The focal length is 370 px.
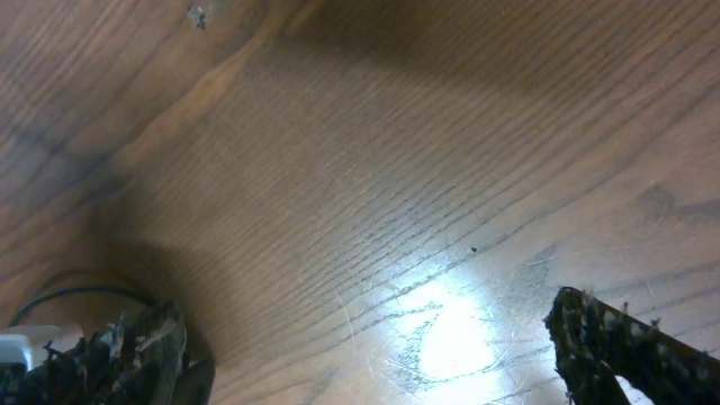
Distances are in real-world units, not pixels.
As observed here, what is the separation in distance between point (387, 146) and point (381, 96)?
28 mm

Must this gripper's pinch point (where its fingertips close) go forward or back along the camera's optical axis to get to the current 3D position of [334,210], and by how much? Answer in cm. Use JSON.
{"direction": "forward", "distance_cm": 12.5}

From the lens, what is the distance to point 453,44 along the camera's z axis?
7.40 inches

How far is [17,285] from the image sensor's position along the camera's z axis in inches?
11.17

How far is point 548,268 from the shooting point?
0.204m

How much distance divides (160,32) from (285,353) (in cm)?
21.9

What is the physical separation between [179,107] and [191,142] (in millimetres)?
22

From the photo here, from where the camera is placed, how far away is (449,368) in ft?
0.749

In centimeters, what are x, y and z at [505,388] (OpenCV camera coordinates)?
(9.2, 11.6, 22.4)

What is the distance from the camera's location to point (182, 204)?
239 mm

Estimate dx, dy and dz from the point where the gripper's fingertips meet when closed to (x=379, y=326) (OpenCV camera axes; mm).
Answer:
(15, 45, 136)

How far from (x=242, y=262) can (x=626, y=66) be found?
24.0 cm

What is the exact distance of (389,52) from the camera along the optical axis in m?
0.195

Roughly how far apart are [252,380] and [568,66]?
277mm

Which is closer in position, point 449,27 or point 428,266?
point 449,27

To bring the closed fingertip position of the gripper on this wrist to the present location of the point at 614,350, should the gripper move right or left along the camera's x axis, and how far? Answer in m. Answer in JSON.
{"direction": "right", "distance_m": 0.051}

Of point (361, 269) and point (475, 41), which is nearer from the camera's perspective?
point (475, 41)

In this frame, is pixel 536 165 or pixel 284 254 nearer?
pixel 536 165

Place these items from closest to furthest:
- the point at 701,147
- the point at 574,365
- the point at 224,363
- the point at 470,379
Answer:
the point at 574,365 < the point at 701,147 < the point at 470,379 < the point at 224,363

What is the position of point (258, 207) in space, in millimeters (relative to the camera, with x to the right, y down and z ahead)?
(-62, 4, 229)

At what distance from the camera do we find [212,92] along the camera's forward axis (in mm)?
219

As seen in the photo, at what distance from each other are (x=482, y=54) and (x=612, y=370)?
0.519 ft

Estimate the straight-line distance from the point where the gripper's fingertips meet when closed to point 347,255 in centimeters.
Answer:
13.0

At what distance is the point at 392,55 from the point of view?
0.195 m

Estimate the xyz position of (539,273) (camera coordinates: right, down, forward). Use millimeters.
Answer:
(103, 41, 205)

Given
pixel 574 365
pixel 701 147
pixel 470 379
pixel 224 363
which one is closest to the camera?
pixel 574 365

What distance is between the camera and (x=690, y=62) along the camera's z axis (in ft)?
0.558
